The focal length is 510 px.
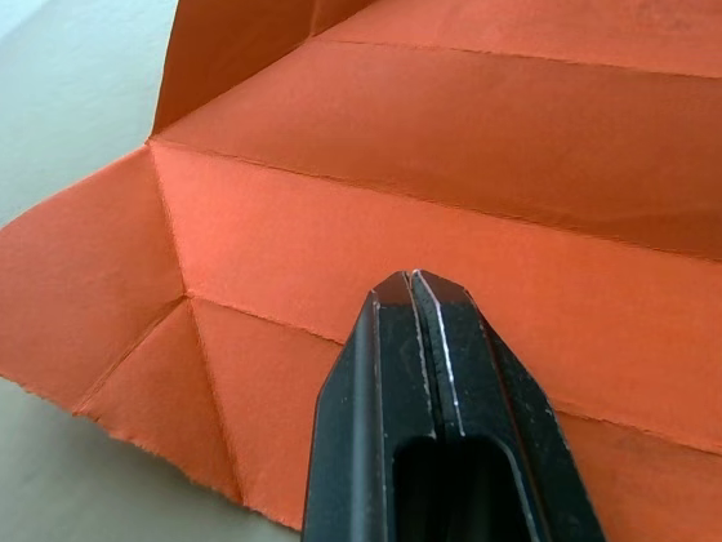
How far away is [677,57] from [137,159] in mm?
137

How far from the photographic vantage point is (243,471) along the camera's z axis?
89 millimetres

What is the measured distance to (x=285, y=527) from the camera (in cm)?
8.3

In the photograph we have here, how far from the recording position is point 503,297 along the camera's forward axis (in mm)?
103

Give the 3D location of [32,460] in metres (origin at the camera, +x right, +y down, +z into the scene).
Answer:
(-0.058, 0.033, 0.091)

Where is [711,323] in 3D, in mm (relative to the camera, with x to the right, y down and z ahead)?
(65, 10, 92)

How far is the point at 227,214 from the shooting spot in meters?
0.126

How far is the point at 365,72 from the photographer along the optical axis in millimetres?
134

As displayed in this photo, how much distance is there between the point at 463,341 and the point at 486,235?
4.9 cm

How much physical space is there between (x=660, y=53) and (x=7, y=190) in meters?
0.172

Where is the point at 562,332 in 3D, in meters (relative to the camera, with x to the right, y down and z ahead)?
(0.038, 0.012, 0.095)

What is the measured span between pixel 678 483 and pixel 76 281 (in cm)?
11.6

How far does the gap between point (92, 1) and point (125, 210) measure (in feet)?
0.441

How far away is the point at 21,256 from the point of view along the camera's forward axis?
10.5 cm

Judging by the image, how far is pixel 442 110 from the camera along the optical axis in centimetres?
12.3

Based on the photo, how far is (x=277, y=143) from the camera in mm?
133

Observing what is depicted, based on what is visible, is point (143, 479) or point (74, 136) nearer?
point (143, 479)

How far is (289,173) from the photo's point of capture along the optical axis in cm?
13.1

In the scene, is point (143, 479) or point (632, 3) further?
point (632, 3)

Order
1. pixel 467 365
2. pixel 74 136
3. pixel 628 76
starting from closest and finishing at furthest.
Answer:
1. pixel 467 365
2. pixel 628 76
3. pixel 74 136

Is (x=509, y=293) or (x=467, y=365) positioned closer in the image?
(x=467, y=365)

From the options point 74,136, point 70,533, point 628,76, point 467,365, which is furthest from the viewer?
point 74,136

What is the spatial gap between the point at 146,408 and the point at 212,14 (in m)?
0.101
